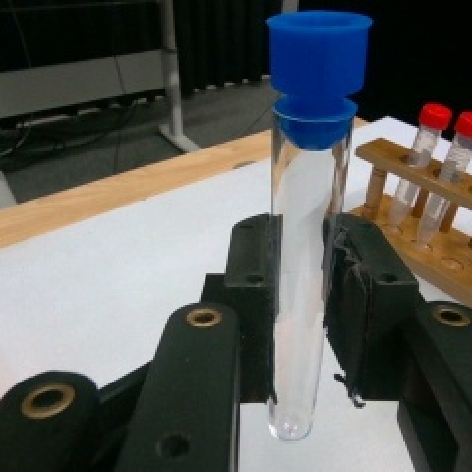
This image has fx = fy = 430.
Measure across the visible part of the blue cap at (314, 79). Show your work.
Physical size ~ 1.3 cm
Edge pixels: (272, 79), (362, 79)
Size in pixels = 362 - 272 = 90 px
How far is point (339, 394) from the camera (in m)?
0.268
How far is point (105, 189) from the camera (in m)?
0.483
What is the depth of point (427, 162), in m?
0.333
